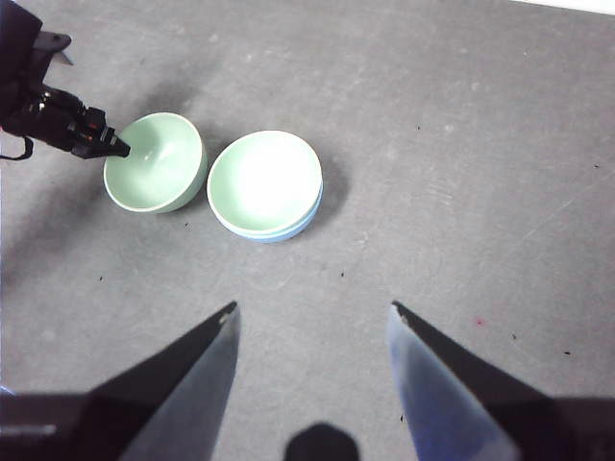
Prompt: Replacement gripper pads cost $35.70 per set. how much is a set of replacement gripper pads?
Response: $35.70

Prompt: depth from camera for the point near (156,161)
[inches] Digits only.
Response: 23.2

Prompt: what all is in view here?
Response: Pale green bowls, one sitting on something blue, a black gripper at upper left, and the camera's own dark gripper jaws at the bottom, over a grey surface.

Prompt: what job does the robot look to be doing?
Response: It looks like bowls are being handled, probably stacked, with the black gripper at the one on the left.

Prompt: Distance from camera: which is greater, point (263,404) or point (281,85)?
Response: point (281,85)

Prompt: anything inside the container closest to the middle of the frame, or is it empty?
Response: empty

